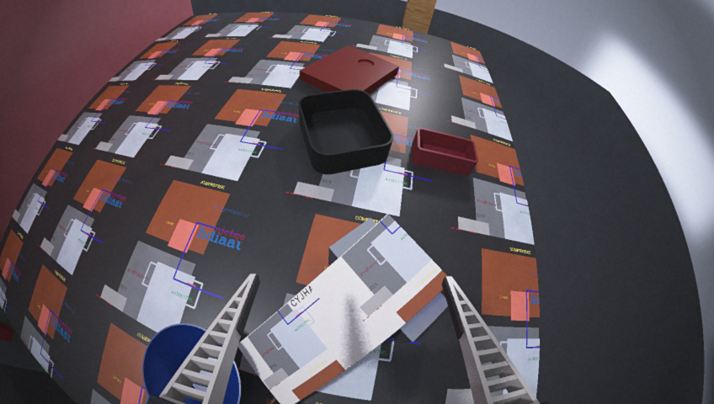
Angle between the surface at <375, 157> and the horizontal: 90 deg
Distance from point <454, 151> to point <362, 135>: 16.9 cm
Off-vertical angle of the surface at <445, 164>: 0 deg
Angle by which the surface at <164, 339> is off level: 64 deg
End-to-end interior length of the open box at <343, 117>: 14.1 cm
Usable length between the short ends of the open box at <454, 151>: 10.0 cm
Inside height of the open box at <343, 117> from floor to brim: 4.2 cm
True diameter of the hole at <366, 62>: 3.8 cm
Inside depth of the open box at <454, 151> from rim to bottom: 3.2 cm
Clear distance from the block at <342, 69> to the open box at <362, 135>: 0.7 cm
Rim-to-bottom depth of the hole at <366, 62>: 0.5 cm
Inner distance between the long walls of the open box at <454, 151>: 4.6 cm
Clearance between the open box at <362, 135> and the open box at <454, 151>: 4.1 cm
